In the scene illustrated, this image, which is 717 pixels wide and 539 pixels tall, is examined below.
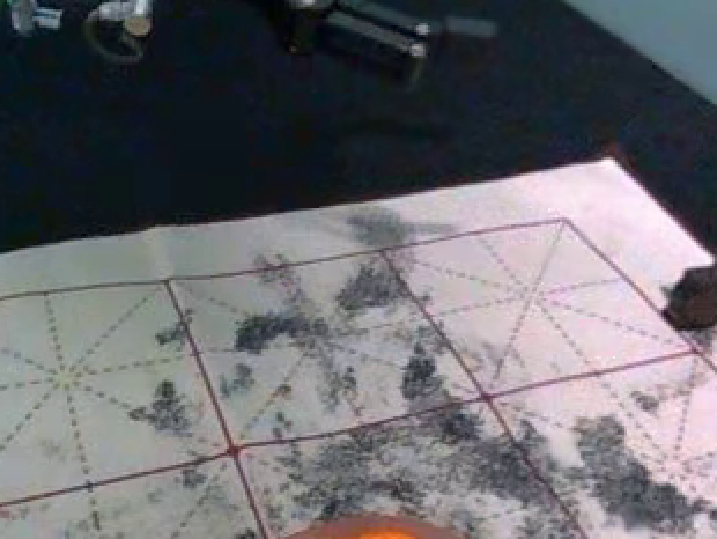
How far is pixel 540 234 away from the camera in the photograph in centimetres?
43.5

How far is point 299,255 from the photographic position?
1.327 feet

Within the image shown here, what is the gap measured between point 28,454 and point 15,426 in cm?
1.4

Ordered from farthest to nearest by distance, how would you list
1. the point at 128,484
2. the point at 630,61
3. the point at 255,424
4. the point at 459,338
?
1. the point at 630,61
2. the point at 459,338
3. the point at 255,424
4. the point at 128,484

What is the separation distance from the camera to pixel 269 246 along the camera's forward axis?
1.340 ft

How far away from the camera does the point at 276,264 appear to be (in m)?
0.398

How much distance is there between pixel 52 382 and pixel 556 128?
1.054 feet

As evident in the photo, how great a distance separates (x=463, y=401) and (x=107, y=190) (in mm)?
201

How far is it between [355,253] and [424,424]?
4.22 inches

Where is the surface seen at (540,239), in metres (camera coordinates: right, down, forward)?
(0.084, -0.013, 0.432)

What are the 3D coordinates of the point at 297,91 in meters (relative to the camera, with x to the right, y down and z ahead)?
(-0.036, -0.101, 0.533)

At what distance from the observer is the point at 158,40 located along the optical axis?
567 millimetres

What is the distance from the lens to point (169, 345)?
347mm

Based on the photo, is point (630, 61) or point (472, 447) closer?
point (472, 447)

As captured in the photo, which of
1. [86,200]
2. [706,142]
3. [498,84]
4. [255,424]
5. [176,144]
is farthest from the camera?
[498,84]

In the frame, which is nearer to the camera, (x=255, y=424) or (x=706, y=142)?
(x=255, y=424)

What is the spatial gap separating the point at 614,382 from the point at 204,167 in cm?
22.3

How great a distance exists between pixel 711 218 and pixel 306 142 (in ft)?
0.678

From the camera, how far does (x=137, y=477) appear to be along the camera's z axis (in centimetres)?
29.4

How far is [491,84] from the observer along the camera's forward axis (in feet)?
1.846

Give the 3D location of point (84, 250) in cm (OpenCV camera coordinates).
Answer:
(-11.8, -0.8, 39.0)

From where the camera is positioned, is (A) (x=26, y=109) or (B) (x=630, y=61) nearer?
(A) (x=26, y=109)

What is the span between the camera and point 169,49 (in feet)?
1.828
